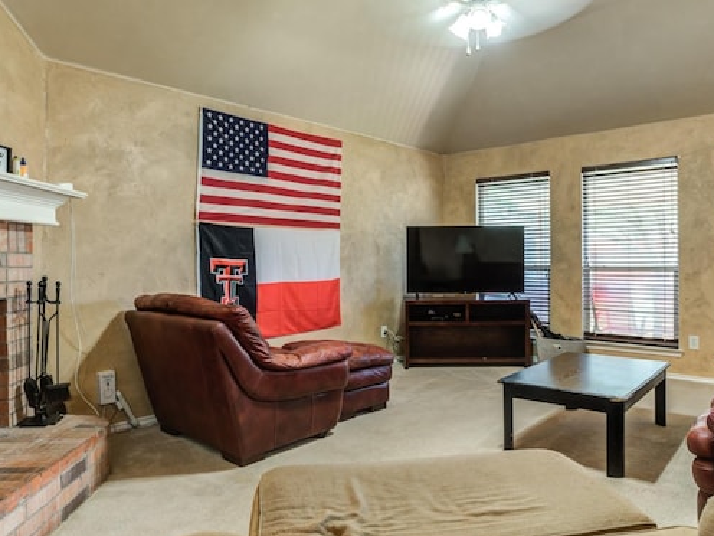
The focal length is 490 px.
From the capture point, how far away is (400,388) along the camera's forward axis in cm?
439

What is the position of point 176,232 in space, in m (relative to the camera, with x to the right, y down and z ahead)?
(-1.34, -0.26, 3.68)

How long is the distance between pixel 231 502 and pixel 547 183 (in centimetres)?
459

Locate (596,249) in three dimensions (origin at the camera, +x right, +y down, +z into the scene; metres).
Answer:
(2.53, -0.19, 5.17)

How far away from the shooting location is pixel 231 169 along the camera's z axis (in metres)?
3.98

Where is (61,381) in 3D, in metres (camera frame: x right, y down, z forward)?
(-1.88, 0.72, 3.17)

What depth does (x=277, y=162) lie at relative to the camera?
4343 millimetres

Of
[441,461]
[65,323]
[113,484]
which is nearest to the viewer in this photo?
[441,461]

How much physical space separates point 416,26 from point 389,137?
1.51 metres

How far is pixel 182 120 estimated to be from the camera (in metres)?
3.70

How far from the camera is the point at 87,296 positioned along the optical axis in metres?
3.25

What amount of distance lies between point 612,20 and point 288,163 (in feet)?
9.62

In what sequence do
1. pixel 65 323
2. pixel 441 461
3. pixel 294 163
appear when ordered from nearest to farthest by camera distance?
pixel 441 461, pixel 65 323, pixel 294 163

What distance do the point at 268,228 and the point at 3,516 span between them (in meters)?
2.81

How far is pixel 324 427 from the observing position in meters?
3.16

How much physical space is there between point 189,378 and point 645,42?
435cm

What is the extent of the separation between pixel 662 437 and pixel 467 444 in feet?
4.13

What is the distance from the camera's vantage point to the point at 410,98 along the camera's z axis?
4934mm

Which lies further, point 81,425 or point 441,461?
point 81,425

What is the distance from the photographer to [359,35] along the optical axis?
391 centimetres

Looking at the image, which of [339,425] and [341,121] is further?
[341,121]

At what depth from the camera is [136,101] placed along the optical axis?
3.45 metres
